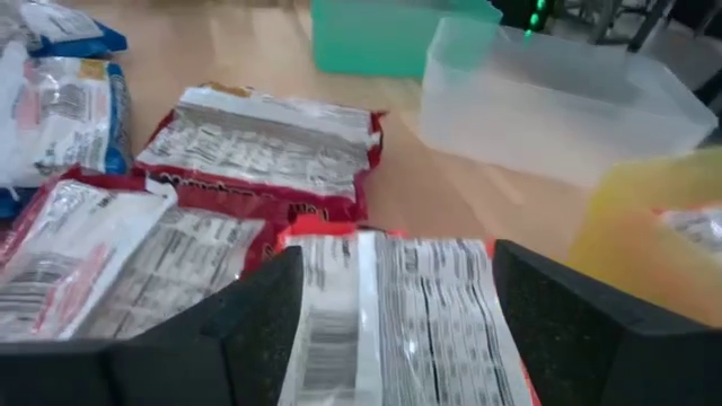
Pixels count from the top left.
Reading the photo left to right like a line of English text, do you come to the packet @ (246, 142) after or before the photo's centre?
Answer: Before.
After a vertical flip (top swapped with bottom), which half of the image would the packet @ (246, 142) be in, left or right?
Answer: Left.
